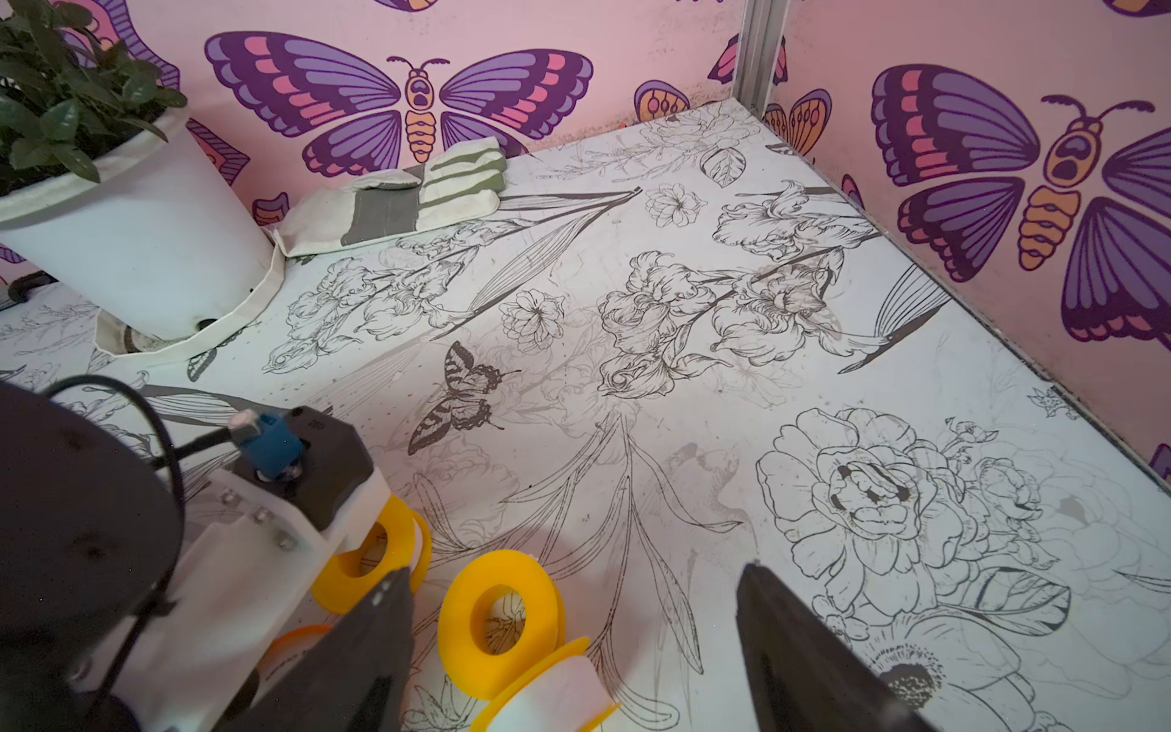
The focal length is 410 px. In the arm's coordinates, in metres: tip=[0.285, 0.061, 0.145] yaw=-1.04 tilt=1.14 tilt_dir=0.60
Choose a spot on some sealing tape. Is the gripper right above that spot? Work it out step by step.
Sealing tape: at (558, 697)
Where the gripper would land: (616, 657)
Gap right in the image ≈ -0.020 m
Gap up in the image ≈ -0.016 m
Image right, in the arm's axes = (cos(yaw), sin(yaw)) = (cos(-1.04), sin(-1.04)) = (0.506, -0.862)
Image up, in the arm's axes = (-sin(yaw), cos(yaw)) = (0.862, 0.506)
Move = gap right * image right + gap up * image up = -0.020 * (0.506, -0.862) + (-0.016) * (0.862, 0.506) = (-0.024, 0.009) m
New position = tip + move = (0.285, 0.061) + (-0.024, 0.009) = (0.261, 0.070) m
Distance to move = sqrt((-0.024)^2 + 0.009^2) = 0.026 m
Lined up (within 0.02 m)? 0.026 >= 0.02, so no
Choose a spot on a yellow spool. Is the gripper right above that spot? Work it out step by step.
Yellow spool: at (482, 672)
Where the gripper would land: (616, 657)
Gap right in the image ≈ -0.059 m
Gap up in the image ≈ -0.007 m
Image right, in the arm's axes = (cos(yaw), sin(yaw)) = (cos(-1.04), sin(-1.04)) = (0.506, -0.862)
Image up, in the arm's axes = (-sin(yaw), cos(yaw)) = (0.862, 0.506)
Move = gap right * image right + gap up * image up = -0.059 * (0.506, -0.862) + (-0.007) * (0.862, 0.506) = (-0.036, 0.047) m
New position = tip + move = (0.285, 0.061) + (-0.036, 0.047) = (0.249, 0.108) m
Distance to move = sqrt((-0.036)^2 + 0.047^2) = 0.059 m
Lined up (within 0.02 m)? 0.059 >= 0.02, so no
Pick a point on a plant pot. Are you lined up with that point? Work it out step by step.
Plant pot: at (152, 240)
Where the gripper would land: (616, 657)
Gap right in the image ≈ -0.336 m
Gap up in the image ≈ 0.238 m
Image right, in the arm's axes = (cos(yaw), sin(yaw)) = (cos(-1.04), sin(-1.04)) = (0.506, -0.862)
Image up, in the arm's axes = (-sin(yaw), cos(yaw)) = (0.862, 0.506)
Move = gap right * image right + gap up * image up = -0.336 * (0.506, -0.862) + 0.238 * (0.862, 0.506) = (0.035, 0.410) m
New position = tip + move = (0.285, 0.061) + (0.035, 0.410) = (0.320, 0.471) m
Distance to move = sqrt(0.035^2 + 0.410^2) = 0.411 m
Lined up (within 0.02 m)? 0.411 >= 0.02, so no
